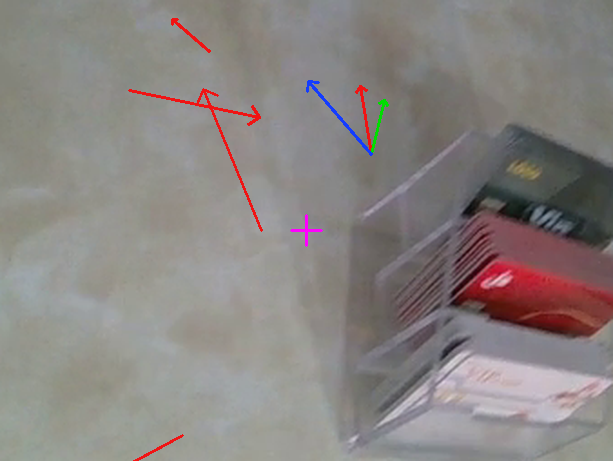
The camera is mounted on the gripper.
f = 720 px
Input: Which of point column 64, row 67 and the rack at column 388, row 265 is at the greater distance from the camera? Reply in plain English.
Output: Probably the rack at column 388, row 265.
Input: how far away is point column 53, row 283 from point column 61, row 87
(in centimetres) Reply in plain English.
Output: 6.8 cm
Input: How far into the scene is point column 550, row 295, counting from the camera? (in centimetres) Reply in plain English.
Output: 27.7 cm from the camera.
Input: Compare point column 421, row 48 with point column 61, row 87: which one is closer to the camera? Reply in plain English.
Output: It looks like point column 61, row 87 is nearer.
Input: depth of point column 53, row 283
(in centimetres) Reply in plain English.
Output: Somewhere near 23.1 cm.
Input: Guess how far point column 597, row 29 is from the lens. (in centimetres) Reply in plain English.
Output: The depth is 45.6 cm.
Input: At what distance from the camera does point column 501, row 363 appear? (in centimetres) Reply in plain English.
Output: Maybe 26.5 cm.
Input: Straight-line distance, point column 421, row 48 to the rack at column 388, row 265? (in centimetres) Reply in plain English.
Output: 12.7 cm
